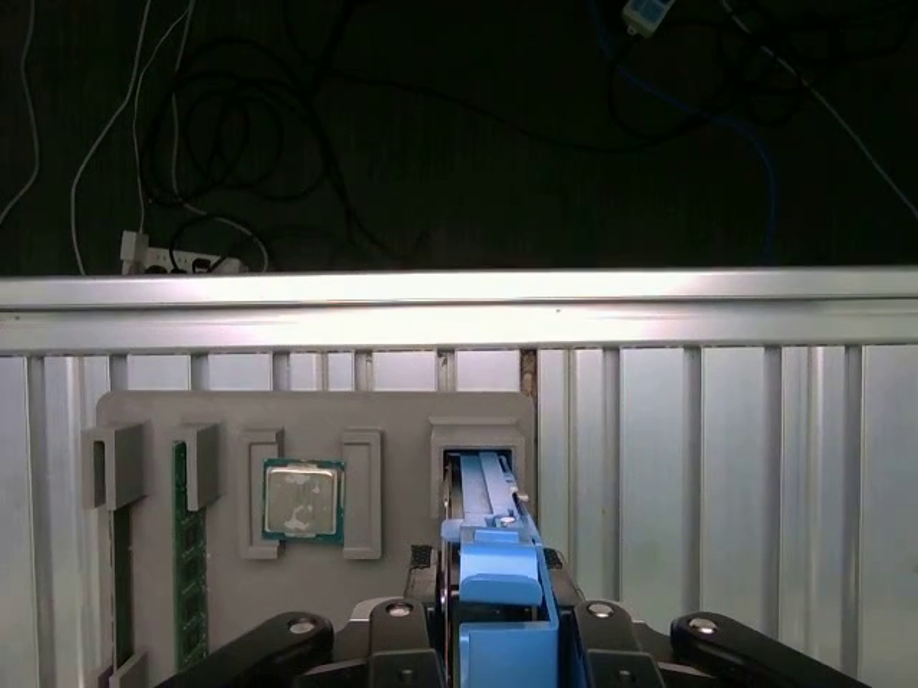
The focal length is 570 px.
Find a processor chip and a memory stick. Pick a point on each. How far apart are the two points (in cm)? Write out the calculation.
Processor chip: at (301, 500), depth ≈ 25.4 cm
Memory stick: at (182, 552), depth ≈ 24.8 cm
Gap across the image ≈ 5.6 cm
Depth gap = 25.4 - 24.8 = 0.6 cm
Total distance = √(gap across the image² + depth gap²) = √(5.6² + 0.6²) = 5.6 cm
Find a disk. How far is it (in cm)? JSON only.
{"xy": [484, 495], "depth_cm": 17.8}
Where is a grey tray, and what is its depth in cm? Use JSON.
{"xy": [389, 417], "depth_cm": 26.6}
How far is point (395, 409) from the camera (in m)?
0.266
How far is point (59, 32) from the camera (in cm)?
109.6
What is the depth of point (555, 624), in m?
0.110
